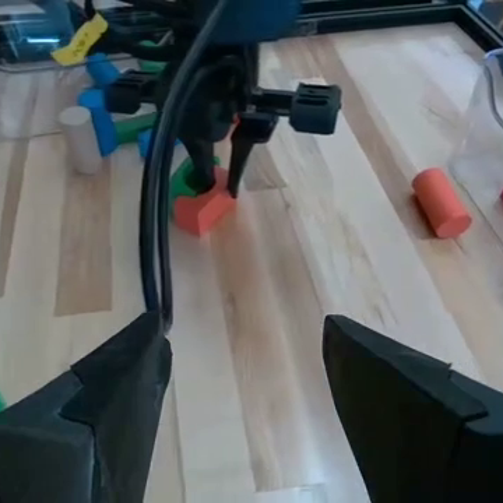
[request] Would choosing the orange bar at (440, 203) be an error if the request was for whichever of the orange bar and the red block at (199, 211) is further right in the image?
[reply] No
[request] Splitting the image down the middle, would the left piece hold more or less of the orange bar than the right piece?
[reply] Less
